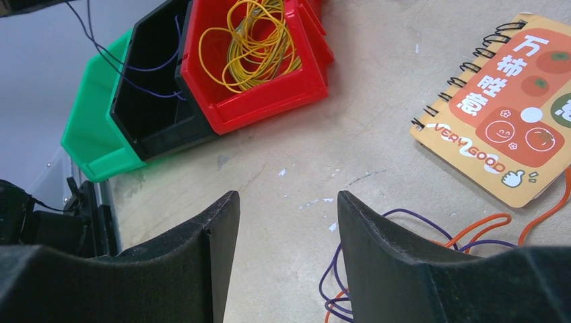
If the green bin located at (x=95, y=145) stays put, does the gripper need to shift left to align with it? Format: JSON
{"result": true}
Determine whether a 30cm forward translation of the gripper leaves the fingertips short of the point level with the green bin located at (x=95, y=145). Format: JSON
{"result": false}
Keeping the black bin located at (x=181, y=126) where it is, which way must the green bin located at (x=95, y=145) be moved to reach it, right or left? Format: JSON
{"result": "right"}
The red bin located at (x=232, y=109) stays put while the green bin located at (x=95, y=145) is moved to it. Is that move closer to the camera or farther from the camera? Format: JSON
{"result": "closer"}
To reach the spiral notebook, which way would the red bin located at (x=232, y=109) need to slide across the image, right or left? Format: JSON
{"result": "right"}
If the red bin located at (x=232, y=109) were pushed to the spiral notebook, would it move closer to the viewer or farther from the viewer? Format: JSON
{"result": "closer"}
